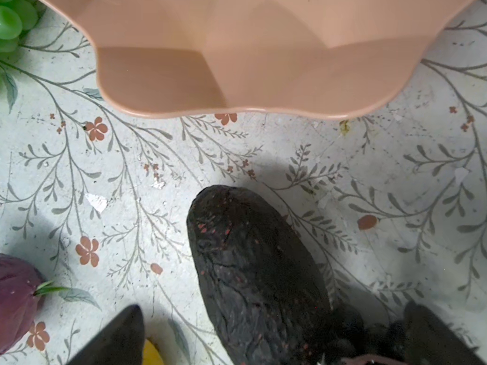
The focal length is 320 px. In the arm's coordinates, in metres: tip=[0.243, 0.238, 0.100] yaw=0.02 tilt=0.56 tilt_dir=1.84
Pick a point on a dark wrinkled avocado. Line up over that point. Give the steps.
Dark wrinkled avocado: at (257, 274)
Going straight down, the gripper lands at: (289, 277)
Error right in the picture ≈ -0.013 m
Error up in the picture ≈ 0.001 m
Picture right, in the arm's axes = (cos(yaw), sin(yaw)) = (cos(0.02), sin(0.02)) = (1.000, 0.020)
Picture up, in the arm's axes = (-sin(yaw), cos(yaw)) = (-0.020, 1.000)
Move = error right × picture right + error up × picture up = -0.013 × (1.000, 0.020) + 0.001 × (-0.020, 1.000) = (-0.013, 0.001) m
Goal = tip + move = (0.243, 0.238) + (-0.013, 0.001) = (0.230, 0.239) m
Length of the move = √((-0.013)² + 0.001²) = 0.013 m
Already lined up (within 0.02 m)? 0.013 < 0.02, so yes
